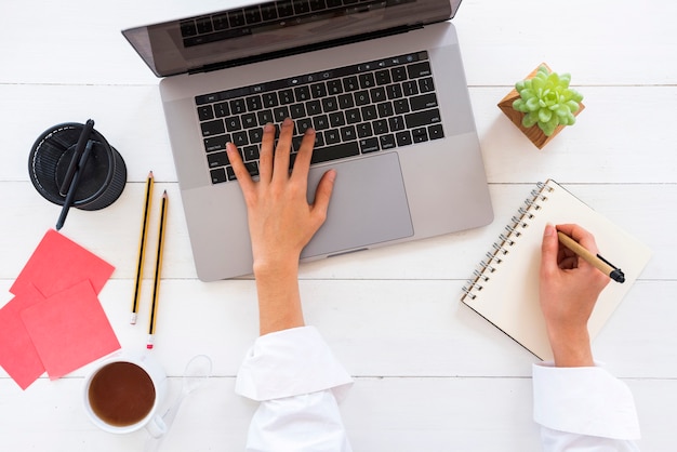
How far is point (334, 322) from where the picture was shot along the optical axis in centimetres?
81

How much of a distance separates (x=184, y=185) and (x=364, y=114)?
10.7 inches

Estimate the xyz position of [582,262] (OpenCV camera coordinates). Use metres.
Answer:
(0.35, 0.05, 0.77)

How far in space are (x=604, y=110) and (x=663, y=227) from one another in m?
0.20

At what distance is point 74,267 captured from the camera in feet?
2.65

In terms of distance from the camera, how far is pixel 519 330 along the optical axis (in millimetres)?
792

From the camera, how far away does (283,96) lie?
0.76 metres

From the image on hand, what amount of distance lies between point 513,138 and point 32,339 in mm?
772

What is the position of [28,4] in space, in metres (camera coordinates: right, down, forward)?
(-0.46, -0.33, 0.81)

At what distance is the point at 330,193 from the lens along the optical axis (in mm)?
761

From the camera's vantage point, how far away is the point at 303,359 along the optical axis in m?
0.74

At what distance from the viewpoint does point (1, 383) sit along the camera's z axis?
80 cm

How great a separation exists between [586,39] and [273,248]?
57 cm

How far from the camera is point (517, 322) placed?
0.79 m

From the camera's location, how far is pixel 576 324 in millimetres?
757

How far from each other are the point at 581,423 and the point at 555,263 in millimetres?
218

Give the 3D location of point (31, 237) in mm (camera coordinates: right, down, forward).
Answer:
(-458, 17, 813)

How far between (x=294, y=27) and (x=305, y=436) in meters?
0.54
